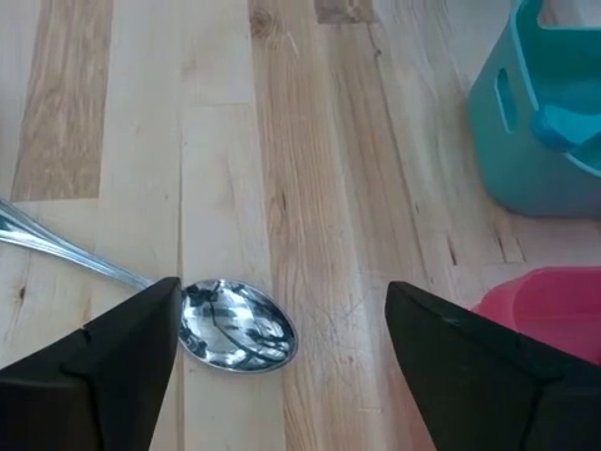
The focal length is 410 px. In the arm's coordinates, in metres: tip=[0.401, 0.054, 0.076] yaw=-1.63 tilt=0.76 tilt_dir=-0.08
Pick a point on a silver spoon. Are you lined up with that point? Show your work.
Silver spoon: pixel (228, 322)
Where the gripper would land if lowered straight down: (270, 332)
Offset right in the image ≈ -0.017 m
Offset up in the image ≈ 0.005 m
Image right, in the arm's axes = (cos(yaw), sin(yaw)) = (cos(-1.63), sin(-1.63)) = (-0.059, -0.998)
Image up, in the arm's axes = (-sin(yaw), cos(yaw)) = (0.998, -0.059)
Move = offset right × image right + offset up × image up = -0.017 × (-0.059, -0.998) + 0.005 × (0.998, -0.059) = (0.006, 0.017) m
Target = tip + move = (0.401, 0.054) + (0.006, 0.017) = (0.407, 0.071) m
Length of the move = √(0.006² + 0.017²) = 0.018 m
Lined up (within 0.02 m)? 0.018 < 0.02, so yes
